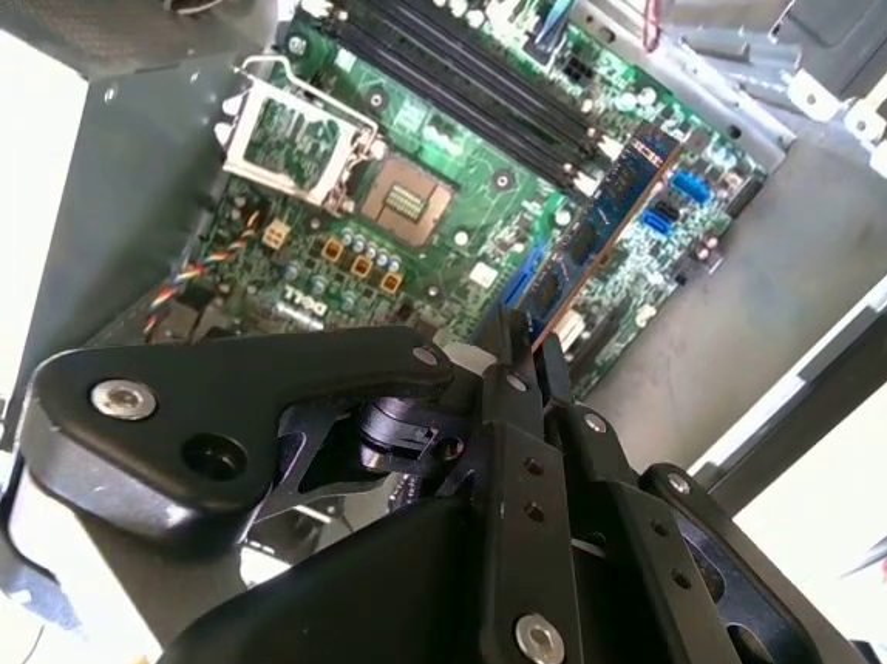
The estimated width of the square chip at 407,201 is 4.0 centimetres.
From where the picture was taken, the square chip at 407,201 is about 33.2 centimetres away.
